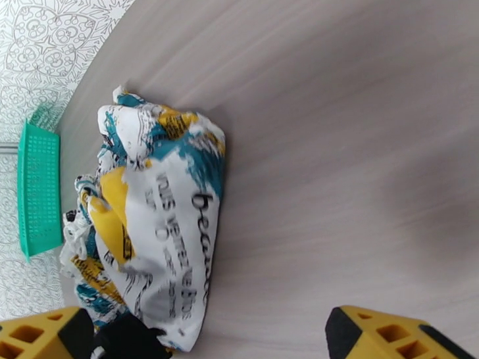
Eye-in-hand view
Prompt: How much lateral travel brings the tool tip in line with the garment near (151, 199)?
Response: Left: 49mm

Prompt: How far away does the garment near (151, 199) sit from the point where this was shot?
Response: ~200mm

